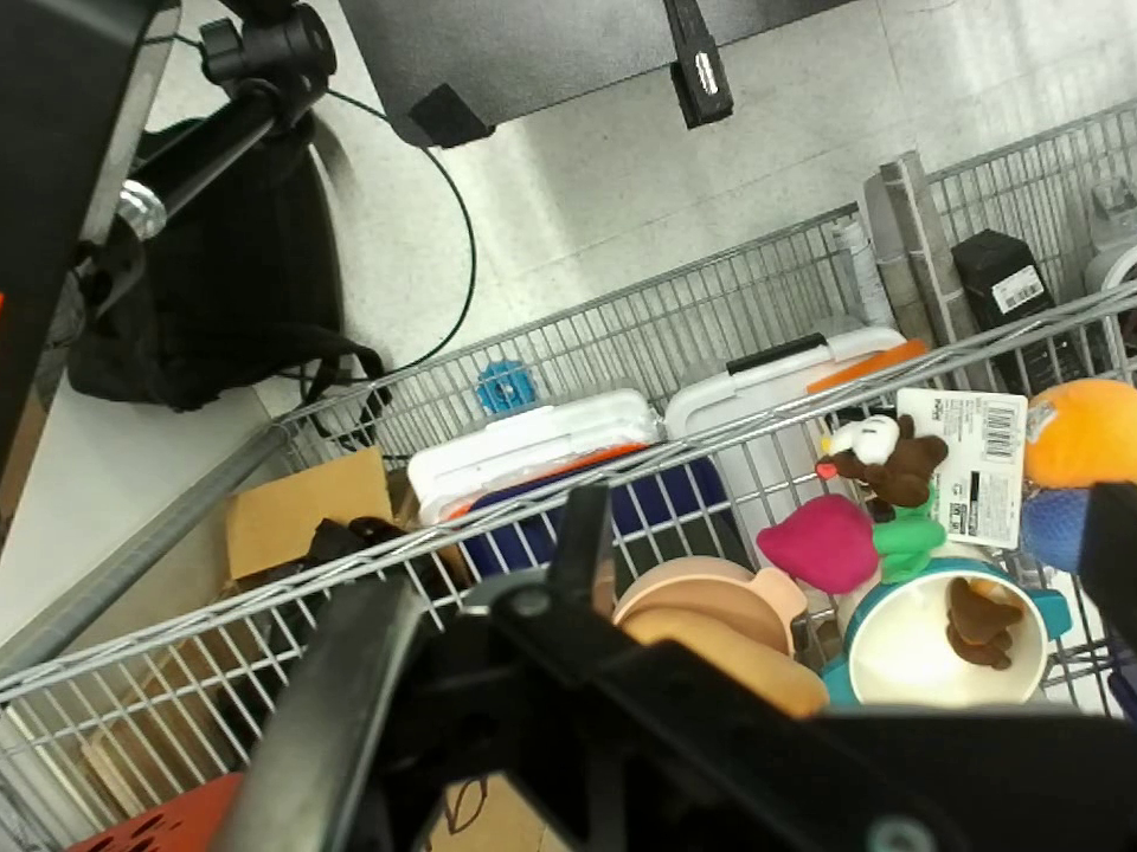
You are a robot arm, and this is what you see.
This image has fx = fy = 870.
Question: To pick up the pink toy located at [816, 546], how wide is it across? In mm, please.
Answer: approx. 64 millimetres

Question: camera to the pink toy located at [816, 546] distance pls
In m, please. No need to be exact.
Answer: approx. 0.55 metres

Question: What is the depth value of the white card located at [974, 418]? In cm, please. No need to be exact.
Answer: approx. 53 centimetres

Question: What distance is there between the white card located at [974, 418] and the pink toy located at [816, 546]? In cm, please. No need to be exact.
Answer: approx. 12 centimetres

